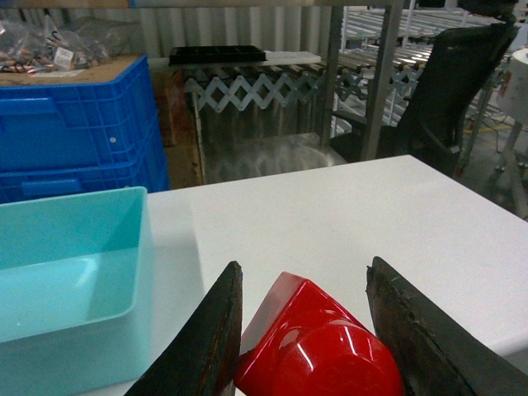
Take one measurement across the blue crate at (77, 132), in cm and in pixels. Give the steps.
True size ≈ 15.7 cm
Edge pixels: (66, 84), (85, 167)
Size in the image = √((85 − 66)² + (167 − 84)²) = 85 px
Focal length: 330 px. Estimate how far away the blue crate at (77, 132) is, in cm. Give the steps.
Distance = focal length × true size ÷ size in the image = 330 × 15.7 ÷ 85 = 61.0 cm
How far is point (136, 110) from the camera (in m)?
0.740
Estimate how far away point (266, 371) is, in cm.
6.6
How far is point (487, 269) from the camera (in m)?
0.488
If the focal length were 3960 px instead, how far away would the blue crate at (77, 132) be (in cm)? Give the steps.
Distance = focal length × true size ÷ size in the image = 3960 × 15.7 ÷ 85 = 731.4 cm
